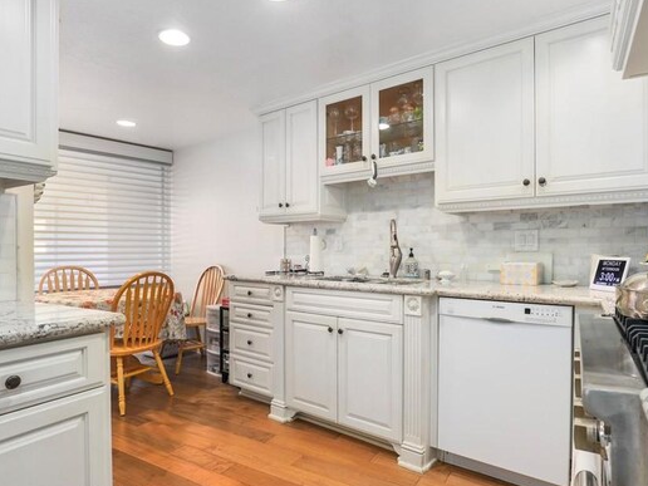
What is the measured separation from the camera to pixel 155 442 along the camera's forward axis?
7.98 ft

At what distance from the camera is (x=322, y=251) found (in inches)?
130

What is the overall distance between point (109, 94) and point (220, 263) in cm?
187

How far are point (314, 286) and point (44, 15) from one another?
176cm

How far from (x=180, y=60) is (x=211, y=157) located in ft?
6.36

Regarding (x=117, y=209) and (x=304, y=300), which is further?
(x=117, y=209)

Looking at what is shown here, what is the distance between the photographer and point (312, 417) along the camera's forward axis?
265cm

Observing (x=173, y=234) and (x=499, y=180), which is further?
(x=173, y=234)

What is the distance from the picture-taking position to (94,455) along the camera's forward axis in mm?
1280

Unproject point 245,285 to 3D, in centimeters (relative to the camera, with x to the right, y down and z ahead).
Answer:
(-57, 31, 300)

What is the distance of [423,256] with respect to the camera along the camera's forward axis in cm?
274

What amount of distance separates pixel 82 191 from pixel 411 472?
153 inches

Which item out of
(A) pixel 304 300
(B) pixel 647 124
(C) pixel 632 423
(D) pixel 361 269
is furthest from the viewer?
(D) pixel 361 269

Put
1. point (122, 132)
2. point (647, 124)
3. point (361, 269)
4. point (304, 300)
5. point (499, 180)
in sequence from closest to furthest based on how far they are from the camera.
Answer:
point (647, 124) → point (499, 180) → point (304, 300) → point (361, 269) → point (122, 132)

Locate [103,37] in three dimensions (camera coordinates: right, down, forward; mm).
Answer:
(-1179, -1104, 2232)

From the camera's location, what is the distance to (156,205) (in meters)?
4.71

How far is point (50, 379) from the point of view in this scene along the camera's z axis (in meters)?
1.18

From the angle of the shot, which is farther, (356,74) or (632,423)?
(356,74)

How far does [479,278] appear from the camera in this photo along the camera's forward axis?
2494 millimetres

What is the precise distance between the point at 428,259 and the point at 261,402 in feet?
5.22

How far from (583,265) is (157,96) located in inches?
121

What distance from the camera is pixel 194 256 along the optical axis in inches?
181

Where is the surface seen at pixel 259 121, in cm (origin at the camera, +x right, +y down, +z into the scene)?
(-52, -99, 333)
